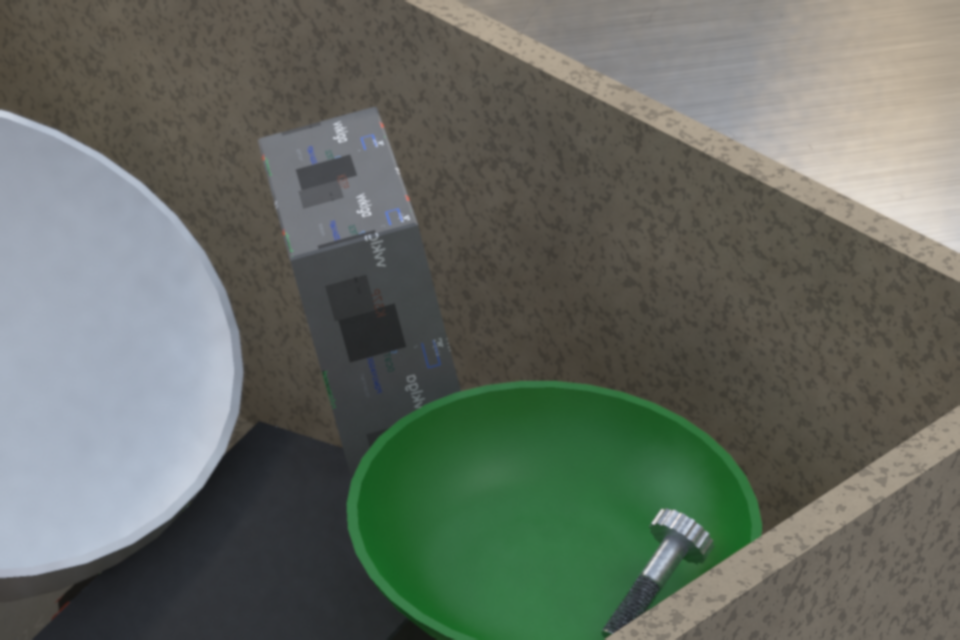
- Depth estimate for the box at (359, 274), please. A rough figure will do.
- 1014mm
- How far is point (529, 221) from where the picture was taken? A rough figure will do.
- 1112mm
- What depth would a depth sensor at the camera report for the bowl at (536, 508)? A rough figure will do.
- 1021mm
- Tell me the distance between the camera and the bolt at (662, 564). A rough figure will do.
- 977mm
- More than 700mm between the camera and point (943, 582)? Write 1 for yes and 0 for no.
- 1
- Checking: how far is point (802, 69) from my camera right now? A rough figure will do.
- 1518mm
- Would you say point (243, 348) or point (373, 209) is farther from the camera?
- point (243, 348)
